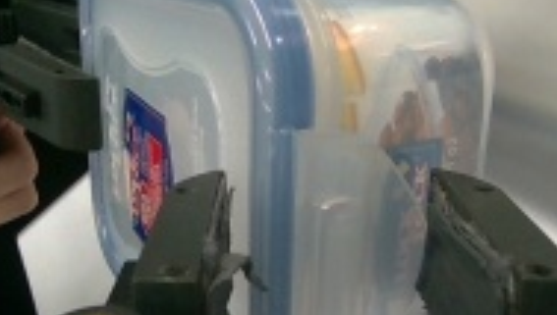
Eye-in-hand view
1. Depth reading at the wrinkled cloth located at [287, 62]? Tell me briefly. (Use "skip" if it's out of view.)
skip
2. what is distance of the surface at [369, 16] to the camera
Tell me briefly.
Its depth is about 4.2 inches.
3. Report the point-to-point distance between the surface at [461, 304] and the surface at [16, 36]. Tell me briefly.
About 8.7 inches, straight-line.
